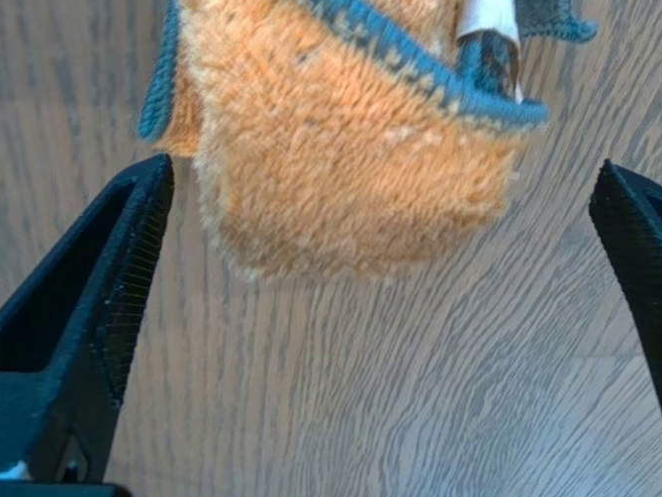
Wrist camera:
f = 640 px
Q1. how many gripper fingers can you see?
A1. two of them

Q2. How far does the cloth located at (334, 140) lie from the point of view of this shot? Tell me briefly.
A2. About 95 mm.

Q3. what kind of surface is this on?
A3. it's a brownish-grey surface with a wood grain pattern.

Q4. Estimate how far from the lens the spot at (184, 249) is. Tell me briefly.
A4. Looks like 231 mm.

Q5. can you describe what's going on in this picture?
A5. a fluffy orange cloth with blue stitched edging lies folded near the top of the view, with a white tag showing at its upper right. black gripper fingers reach in from the left and right sides, open and not holding anything.

